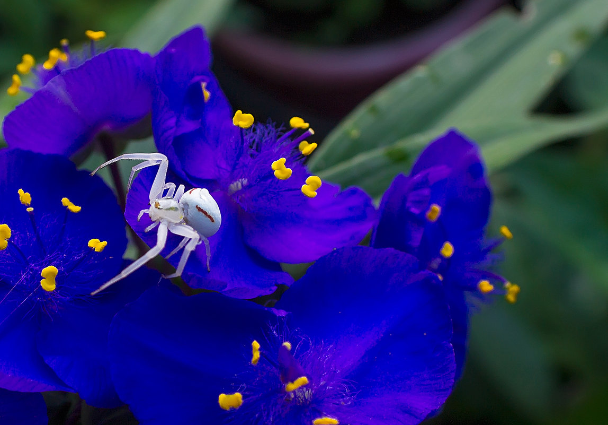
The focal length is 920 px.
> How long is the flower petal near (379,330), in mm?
22 millimetres
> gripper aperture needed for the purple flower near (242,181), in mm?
32 millimetres
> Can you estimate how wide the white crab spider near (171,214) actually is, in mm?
14 millimetres
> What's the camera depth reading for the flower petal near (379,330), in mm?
110 millimetres
